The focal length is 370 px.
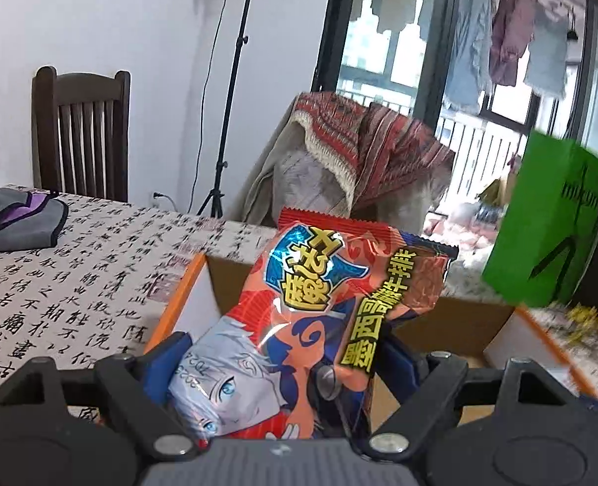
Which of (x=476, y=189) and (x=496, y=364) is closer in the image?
(x=496, y=364)

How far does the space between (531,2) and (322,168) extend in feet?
8.266

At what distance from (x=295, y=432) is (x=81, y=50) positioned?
93.9 centimetres

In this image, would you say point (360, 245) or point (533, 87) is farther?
point (533, 87)

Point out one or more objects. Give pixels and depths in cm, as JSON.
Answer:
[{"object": "red snack bag", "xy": [325, 313], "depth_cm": 13.6}]

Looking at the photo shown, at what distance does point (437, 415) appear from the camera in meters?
0.069

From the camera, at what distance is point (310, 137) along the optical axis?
3.415 feet

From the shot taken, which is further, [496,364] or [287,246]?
[496,364]

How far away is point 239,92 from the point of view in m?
1.521

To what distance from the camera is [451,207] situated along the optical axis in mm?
3474

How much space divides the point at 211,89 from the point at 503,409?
1.654 metres

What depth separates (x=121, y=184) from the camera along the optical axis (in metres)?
0.984

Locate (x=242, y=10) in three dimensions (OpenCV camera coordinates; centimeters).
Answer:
(-23.3, -101.4, 136.7)

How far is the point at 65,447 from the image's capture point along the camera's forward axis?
4.9 centimetres

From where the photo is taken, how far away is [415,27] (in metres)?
2.342

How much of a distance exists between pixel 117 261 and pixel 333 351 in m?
0.350

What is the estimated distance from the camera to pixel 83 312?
297mm

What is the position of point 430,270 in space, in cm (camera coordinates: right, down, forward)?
(5.6, 1.2, 14.9)
